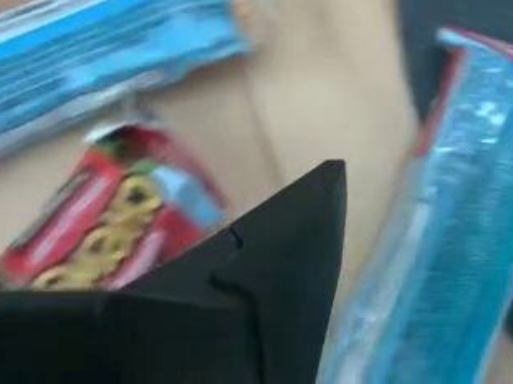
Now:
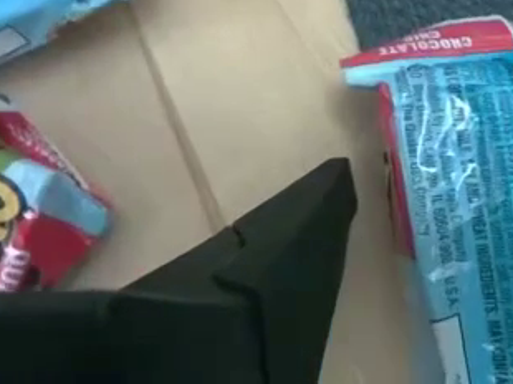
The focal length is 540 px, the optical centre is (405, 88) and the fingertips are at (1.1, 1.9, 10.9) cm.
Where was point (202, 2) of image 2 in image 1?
[296, 57]
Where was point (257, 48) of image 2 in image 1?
[333, 96]
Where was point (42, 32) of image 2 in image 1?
[180, 71]
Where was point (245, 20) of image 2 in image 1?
[327, 74]
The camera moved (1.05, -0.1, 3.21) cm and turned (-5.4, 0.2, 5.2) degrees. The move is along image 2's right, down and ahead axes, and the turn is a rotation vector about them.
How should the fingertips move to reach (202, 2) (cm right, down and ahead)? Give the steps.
In image 1: (296, 57)
Lens distortion: small
Corrected for the turn = (296, 57) rotated by (5.4, -0.2, -5.2) degrees = (288, 16)
Parallax in x = 288 - 202 = 86 px
Pixels from centre = 288 - 405 = -117 px
Depth = (focal length * move right - pixels from centre * move ahead) / parallax = (540 * 1.05 - (-117) * 3.21) / 86 = (567 - (-375.57)) / 86 = 942.57 / 86 = 11.0 cm
Right of the camera = (x - centre x) * depth / focal length = (202 - 405) * 11.0 / 540 = -4.1 cm
Down from the camera = (y - centre y) * depth / focal length = (2 - 88) * 11.0 / 540 = -1.8 cm
Offset = (right, down, depth) - fingertips = (-4.1, -1.8, 11.0) - (1.1, 1.9, 10.9) = (-5.2, -3.7, 0.1) cm
Would the fingertips close on that exact spot? no
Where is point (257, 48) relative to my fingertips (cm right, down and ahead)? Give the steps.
In image 1: (333, 96)
Lens distortion: small
Corrected for the turn = (333, 96) rotated by (5.4, -0.2, -5.2) degrees = (330, 52)
Parallax in x = 330 - 257 = 73 px
Pixels from centre = 330 - 405 = -75 px
Depth = (focal length * move right - pixels from centre * move ahead) / parallax = (540 * 1.05 - (-75) * 3.21) / 73 = (567 - (-240.75)) / 73 = 807.75 / 73 = 11.1 cm
Right of the camera = (x - centre x) * depth / focal length = (257 - 405) * 11.1 / 540 = -3.0 cm
Down from the camera = (y - centre y) * depth / focal length = (48 - 88) * 11.1 / 540 = -0.8 cm
Offset = (right, down, depth) - fingertips = (-3.0, -0.8, 11.1) - (1.1, 1.9, 10.9) = (-4.1, -2.7, 0.2) cm
Would the fingertips close on that exact spot? no
